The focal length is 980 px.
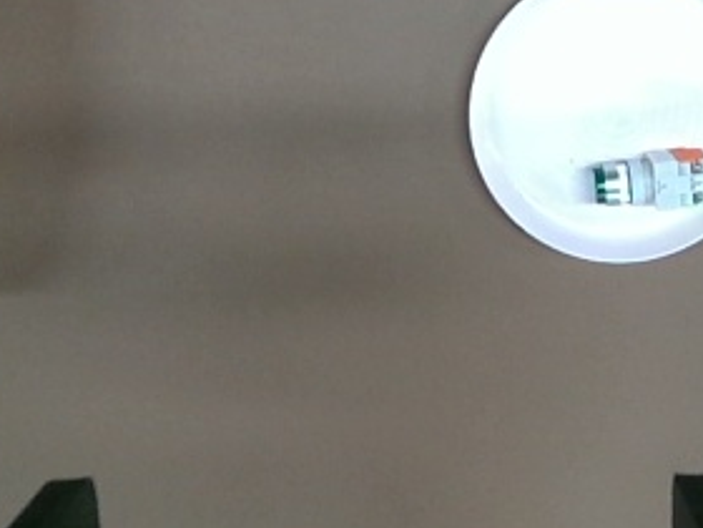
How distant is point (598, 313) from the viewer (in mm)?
624

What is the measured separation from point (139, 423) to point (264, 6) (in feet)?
0.965

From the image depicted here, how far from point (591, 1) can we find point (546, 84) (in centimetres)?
5.7

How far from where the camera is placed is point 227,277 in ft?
2.138

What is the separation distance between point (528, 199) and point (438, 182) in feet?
0.191

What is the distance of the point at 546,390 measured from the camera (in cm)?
64.4

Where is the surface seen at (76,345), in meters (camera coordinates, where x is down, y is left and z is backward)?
(0.052, 0.181, -0.680)

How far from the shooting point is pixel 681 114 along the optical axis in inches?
22.71

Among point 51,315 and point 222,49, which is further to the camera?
point 51,315

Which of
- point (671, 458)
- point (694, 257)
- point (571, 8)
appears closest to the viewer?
point (571, 8)

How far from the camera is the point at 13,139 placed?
64.4 centimetres

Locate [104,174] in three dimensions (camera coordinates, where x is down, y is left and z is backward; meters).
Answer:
(-0.059, 0.158, -0.642)

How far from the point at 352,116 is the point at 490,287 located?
14.1cm

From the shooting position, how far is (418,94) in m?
0.599

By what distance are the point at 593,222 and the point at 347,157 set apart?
160mm

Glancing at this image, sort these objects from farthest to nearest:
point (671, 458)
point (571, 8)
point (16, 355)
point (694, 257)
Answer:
point (16, 355) > point (671, 458) > point (694, 257) > point (571, 8)

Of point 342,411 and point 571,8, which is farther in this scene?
point 342,411

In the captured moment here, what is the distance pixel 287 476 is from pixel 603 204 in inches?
11.09

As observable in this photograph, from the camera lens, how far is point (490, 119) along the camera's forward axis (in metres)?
0.590

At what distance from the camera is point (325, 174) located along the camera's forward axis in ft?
2.041

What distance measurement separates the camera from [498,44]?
1.881 ft

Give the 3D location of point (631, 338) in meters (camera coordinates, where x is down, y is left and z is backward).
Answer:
(0.048, -0.182, -0.625)

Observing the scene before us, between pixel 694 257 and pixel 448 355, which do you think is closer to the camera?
pixel 694 257
